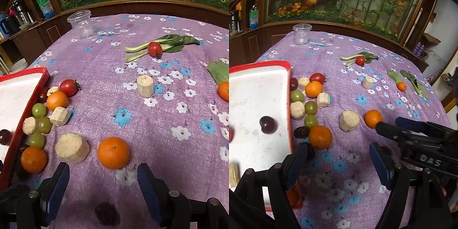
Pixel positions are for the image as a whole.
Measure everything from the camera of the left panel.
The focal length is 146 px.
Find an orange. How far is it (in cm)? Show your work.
Location: (113, 152)
Opposite edges: (96, 153), (130, 153)
Apparent size = 130 - 96 = 34 px
Physical size ≈ 3.7 cm
Depth = focal length * physical size / apparent size = 146 * 3.7 / 34 = 15.9 cm
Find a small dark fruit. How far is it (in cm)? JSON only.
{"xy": [107, 214], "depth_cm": 13.8}
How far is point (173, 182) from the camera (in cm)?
13.9
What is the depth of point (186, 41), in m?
0.267
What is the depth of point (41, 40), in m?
1.157
